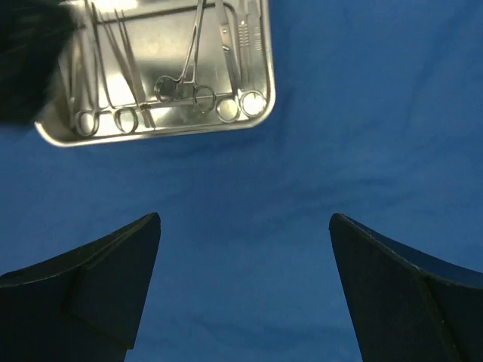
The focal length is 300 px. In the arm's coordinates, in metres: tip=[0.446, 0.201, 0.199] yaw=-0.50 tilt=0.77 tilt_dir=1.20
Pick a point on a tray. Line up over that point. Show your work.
Tray: at (158, 26)
Spot straight below the gripper: (266, 184)
Gap right in the image ≈ -0.112 m
Gap up in the image ≈ 0.165 m
Image right, in the arm's axes = (cos(yaw), sin(yaw)) = (cos(-0.50), sin(-0.50)) = (0.878, -0.479)
Image up, in the arm's axes = (-sin(yaw), cos(yaw)) = (0.479, 0.878)
Move = gap right × image right + gap up × image up = -0.112 × (0.878, -0.479) + 0.165 × (0.479, 0.878) = (-0.019, 0.199) m
New position = tip + move = (0.446, 0.201) + (-0.019, 0.199) = (0.427, 0.400) m
Distance to move = √((-0.019)² + 0.199²) = 0.200 m
Already lined up (within 0.02 m)? 0.200 ≥ 0.02, so no
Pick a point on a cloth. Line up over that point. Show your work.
Cloth: at (371, 136)
Spot straight below the gripper: (266, 184)
Gap right in the image ≈ 0.107 m
Gap up in the image ≈ 0.050 m
Image right, in the arm's axes = (cos(yaw), sin(yaw)) = (cos(-0.50), sin(-0.50)) = (0.878, -0.479)
Image up, in the arm's axes = (-sin(yaw), cos(yaw)) = (0.479, 0.878)
Move = gap right × image right + gap up × image up = 0.107 × (0.878, -0.479) + 0.050 × (0.479, 0.878) = (0.118, -0.007) m
New position = tip + move = (0.446, 0.201) + (0.118, -0.007) = (0.564, 0.194) m
Distance to move = √(0.118² + (-0.007)²) = 0.118 m
Already lined up (within 0.02 m)? 0.118 ≥ 0.02, so no
